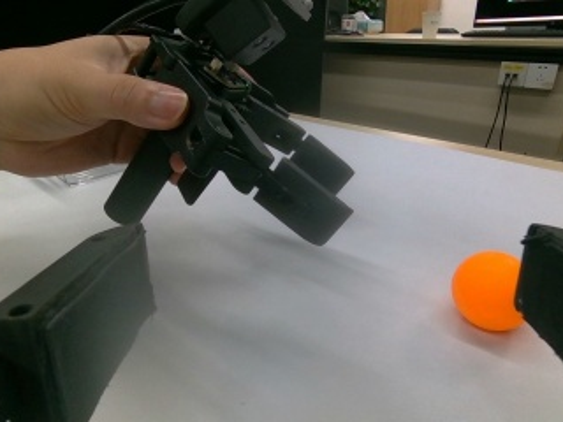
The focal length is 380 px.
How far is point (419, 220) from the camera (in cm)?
30.3
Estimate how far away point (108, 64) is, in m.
0.191
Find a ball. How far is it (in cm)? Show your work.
Pixel: (489, 291)
Opposite edges: (484, 250), (488, 331)
Size in the image = sqrt((488 - 484)^2 + (331 - 250)^2) = 81 px
True size: about 4.0 cm
Distance = focal length * true size / size in the image = 380 * 4.0 / 81 = 18.8 cm
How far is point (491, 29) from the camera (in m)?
1.559
